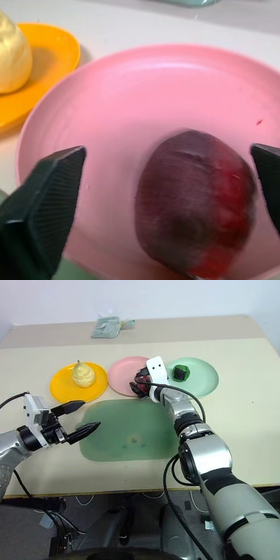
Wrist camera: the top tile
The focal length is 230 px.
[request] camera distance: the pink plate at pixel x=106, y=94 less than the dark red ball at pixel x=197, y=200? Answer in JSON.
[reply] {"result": false}
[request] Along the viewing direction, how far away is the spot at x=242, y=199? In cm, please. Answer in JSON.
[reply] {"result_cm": 8.9}
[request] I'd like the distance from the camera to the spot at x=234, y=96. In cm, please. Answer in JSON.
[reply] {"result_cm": 18.5}
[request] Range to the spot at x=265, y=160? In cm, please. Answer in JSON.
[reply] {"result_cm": 8.5}
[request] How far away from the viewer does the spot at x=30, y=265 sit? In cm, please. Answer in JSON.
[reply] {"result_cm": 6.2}
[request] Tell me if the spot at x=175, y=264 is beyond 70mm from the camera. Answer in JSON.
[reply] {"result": true}
